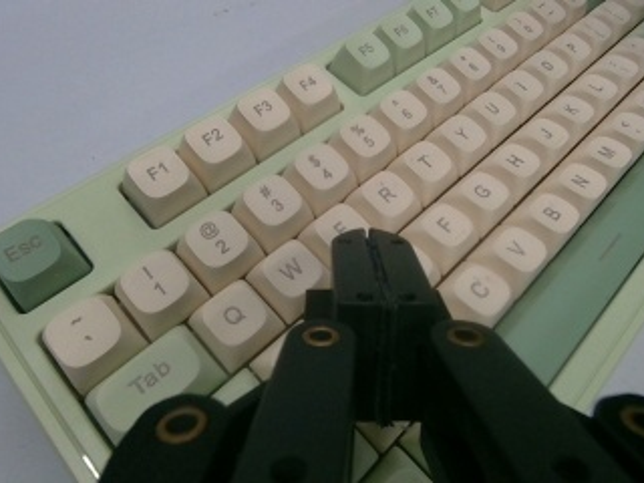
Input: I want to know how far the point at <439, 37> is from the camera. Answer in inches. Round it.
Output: 7 in
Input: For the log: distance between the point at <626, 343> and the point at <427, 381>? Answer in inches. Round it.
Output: 3 in
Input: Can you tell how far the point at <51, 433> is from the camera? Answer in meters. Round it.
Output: 0.10 m
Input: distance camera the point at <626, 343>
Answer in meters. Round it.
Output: 0.12 m
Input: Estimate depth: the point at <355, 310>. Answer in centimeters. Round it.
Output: 8 cm
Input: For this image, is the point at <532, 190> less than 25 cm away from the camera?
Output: yes
